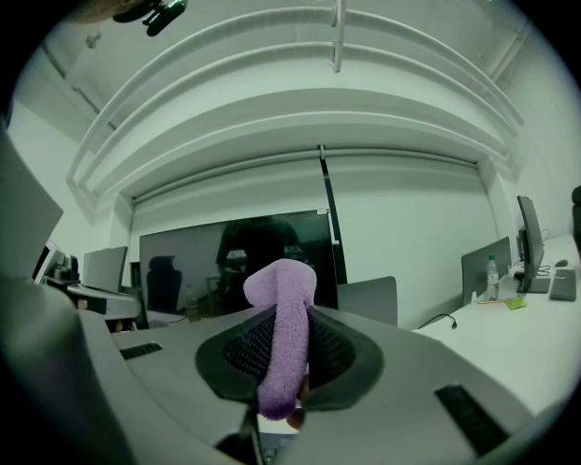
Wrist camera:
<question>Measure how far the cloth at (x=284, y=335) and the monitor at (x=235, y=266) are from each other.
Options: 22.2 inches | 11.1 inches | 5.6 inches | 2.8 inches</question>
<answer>11.1 inches</answer>
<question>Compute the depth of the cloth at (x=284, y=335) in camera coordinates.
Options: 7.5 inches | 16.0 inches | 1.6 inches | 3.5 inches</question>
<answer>3.5 inches</answer>
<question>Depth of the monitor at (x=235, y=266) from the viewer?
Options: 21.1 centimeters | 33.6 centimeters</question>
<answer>33.6 centimeters</answer>
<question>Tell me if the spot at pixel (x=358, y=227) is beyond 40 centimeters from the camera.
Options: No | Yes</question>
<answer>Yes</answer>
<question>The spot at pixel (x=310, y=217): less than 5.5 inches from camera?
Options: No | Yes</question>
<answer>No</answer>
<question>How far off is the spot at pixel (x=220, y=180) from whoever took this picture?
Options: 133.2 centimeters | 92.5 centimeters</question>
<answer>92.5 centimeters</answer>
